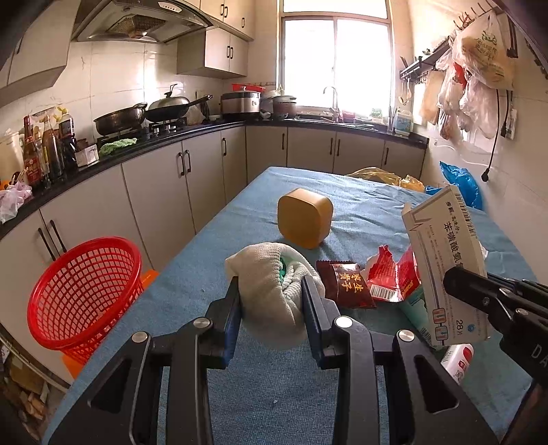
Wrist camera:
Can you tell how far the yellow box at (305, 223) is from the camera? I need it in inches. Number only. 9.8
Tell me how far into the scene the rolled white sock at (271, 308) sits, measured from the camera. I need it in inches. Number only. 3.7
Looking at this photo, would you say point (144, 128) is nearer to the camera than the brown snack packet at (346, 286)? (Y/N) N
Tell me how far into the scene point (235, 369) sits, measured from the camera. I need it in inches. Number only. 5.1
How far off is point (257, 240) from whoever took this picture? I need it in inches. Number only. 10.8
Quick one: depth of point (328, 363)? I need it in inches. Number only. 2.5
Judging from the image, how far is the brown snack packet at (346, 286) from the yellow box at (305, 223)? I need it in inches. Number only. 3.9
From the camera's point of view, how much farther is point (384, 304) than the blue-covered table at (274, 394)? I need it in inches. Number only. 2.7
